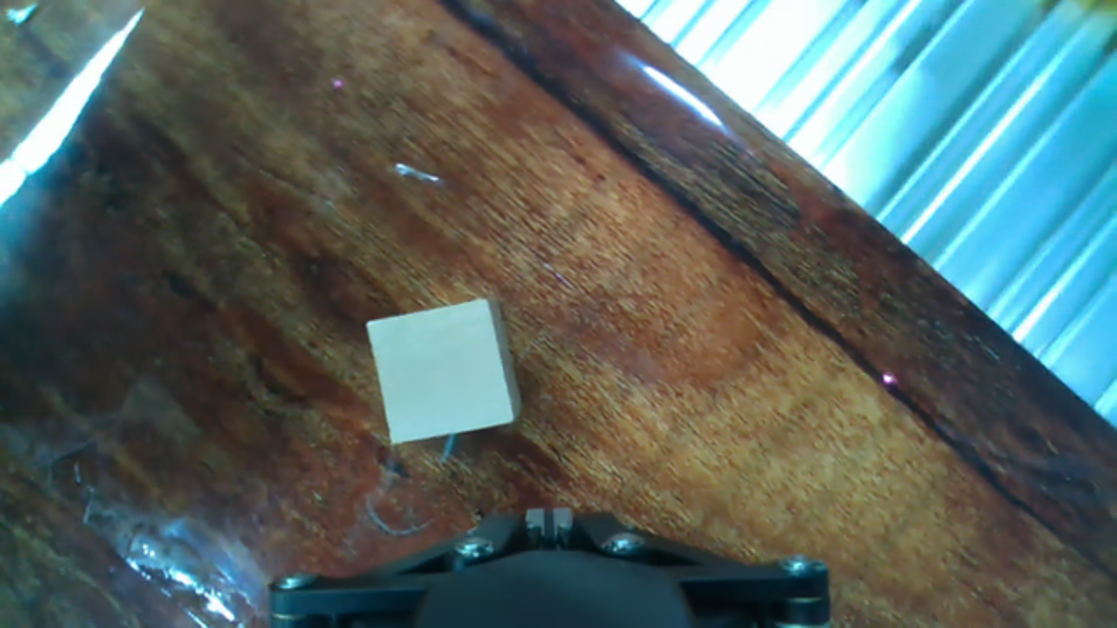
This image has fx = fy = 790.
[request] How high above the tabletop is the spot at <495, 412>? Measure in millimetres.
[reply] Around 58 millimeters.
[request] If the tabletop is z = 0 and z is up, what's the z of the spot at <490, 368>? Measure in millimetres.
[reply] Around 59 millimeters.
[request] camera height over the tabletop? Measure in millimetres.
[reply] Around 428 millimeters.
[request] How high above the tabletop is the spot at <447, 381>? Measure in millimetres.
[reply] Around 59 millimeters.
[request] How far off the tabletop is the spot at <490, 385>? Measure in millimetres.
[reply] Around 59 millimeters.
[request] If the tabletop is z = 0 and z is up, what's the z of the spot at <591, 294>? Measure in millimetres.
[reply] Around 0 millimeters.
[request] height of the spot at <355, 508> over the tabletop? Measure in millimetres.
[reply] Around 0 millimeters.
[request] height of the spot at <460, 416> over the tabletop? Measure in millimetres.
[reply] Around 59 millimeters.
